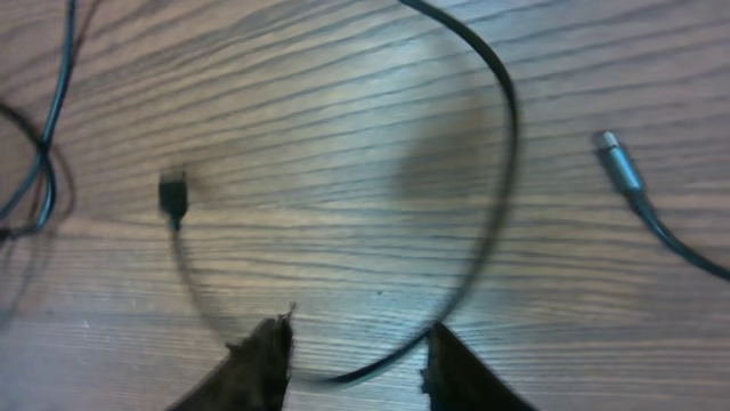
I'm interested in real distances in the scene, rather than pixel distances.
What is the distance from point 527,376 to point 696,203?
12.1 centimetres

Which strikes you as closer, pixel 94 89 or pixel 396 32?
pixel 396 32

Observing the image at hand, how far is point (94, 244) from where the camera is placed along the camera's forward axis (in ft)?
0.822

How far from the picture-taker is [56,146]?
233 millimetres

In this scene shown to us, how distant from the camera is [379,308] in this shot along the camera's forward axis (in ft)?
0.713

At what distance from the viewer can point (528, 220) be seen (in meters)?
0.184

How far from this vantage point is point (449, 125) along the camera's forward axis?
0.179 m

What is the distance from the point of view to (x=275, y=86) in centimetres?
19.2

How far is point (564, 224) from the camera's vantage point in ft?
0.595

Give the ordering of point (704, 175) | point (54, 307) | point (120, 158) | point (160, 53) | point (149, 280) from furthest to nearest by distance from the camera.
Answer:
point (54, 307), point (149, 280), point (120, 158), point (160, 53), point (704, 175)

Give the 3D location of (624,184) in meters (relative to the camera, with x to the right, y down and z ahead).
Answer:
(0.118, -0.009, 0.164)

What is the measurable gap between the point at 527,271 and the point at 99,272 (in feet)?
0.911

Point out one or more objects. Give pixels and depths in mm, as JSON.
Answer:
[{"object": "silver-tipped plug", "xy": [617, 160], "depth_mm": 162}]

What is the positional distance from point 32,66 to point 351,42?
19.7 centimetres

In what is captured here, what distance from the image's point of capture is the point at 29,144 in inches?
9.35

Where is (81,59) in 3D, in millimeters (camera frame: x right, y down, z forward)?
(-161, -83, 211)

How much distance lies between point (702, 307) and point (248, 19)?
0.264m

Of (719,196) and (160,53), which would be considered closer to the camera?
(719,196)
